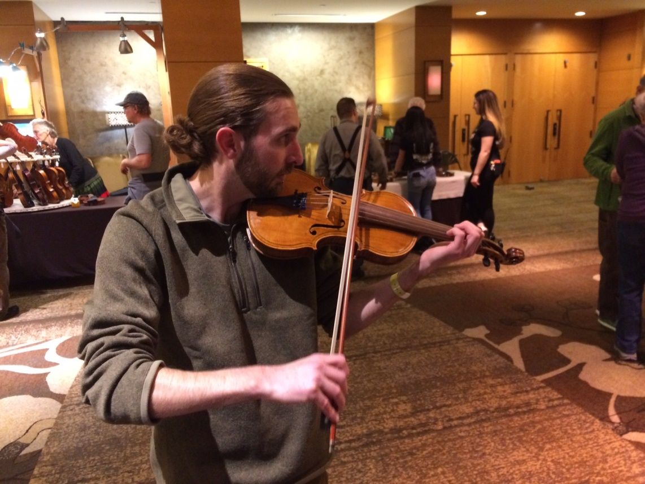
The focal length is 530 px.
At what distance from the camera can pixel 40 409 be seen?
103 inches

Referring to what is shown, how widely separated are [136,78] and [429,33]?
4.09 m

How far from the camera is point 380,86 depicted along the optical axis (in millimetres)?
8328

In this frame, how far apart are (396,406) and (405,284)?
146 centimetres

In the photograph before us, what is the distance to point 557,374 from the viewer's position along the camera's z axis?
8.96 feet

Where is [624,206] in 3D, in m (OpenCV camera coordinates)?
(1.49, -0.18, 2.61)

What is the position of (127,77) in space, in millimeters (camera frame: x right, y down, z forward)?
(-2724, -2309, 7418)

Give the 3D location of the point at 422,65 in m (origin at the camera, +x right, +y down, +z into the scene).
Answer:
(1.35, -2.37, 7.12)

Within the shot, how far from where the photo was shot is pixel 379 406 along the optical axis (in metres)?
2.48

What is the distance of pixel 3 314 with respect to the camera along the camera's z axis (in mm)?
3762

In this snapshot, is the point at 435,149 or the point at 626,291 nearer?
the point at 626,291

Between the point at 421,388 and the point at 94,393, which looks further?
the point at 421,388

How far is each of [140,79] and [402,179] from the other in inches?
173

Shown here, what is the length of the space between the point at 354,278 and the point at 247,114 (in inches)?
139

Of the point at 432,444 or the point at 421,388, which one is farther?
the point at 421,388

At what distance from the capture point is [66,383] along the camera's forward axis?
2836 millimetres

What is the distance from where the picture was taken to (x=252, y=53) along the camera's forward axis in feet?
25.8

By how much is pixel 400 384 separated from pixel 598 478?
3.13 ft

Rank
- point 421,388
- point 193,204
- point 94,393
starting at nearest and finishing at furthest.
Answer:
point 94,393 → point 193,204 → point 421,388

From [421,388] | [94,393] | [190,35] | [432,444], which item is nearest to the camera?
[94,393]

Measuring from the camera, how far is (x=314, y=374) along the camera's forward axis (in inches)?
27.8

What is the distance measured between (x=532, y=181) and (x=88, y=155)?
7.28m

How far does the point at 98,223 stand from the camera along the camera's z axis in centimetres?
420
